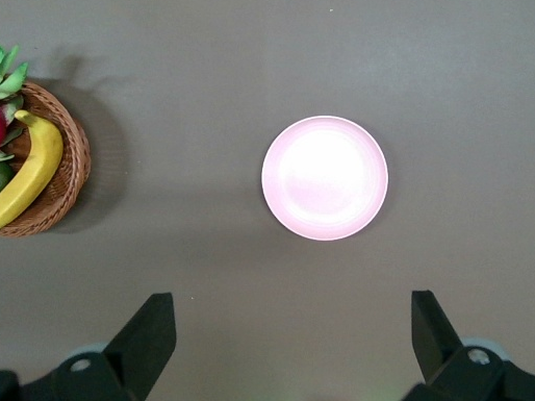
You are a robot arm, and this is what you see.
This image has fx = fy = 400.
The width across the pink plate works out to 19.8 cm.
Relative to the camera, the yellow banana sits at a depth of 60.7 cm.
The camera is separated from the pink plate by 64.9 cm.
